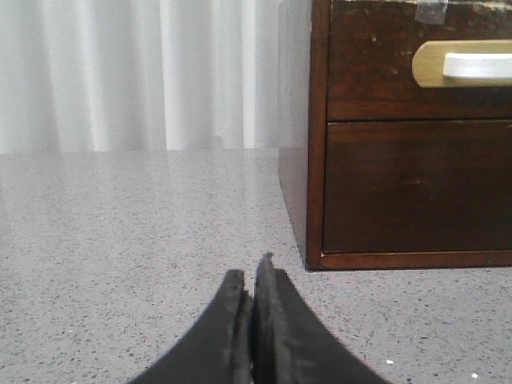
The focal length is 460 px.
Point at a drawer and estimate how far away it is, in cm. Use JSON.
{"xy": [414, 185], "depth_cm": 33.5}
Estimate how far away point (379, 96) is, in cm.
31.5
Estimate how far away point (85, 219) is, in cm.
47.1
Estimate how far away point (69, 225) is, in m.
0.455
